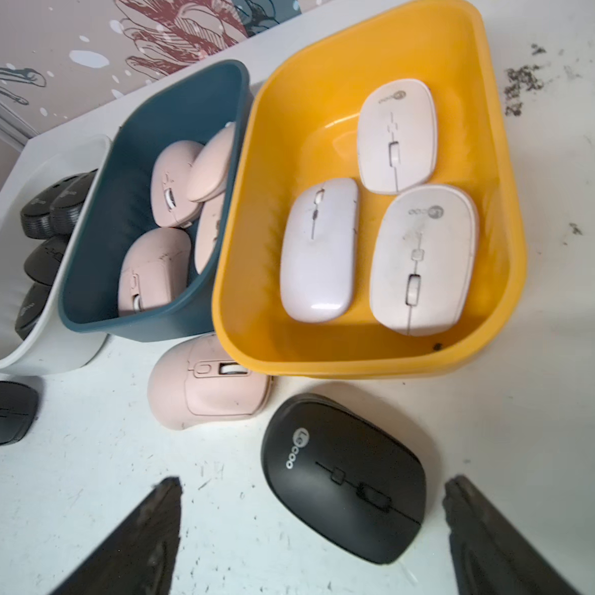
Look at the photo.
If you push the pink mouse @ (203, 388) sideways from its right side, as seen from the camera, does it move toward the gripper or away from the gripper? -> away from the gripper
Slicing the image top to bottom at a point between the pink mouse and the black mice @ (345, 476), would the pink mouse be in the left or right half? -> left
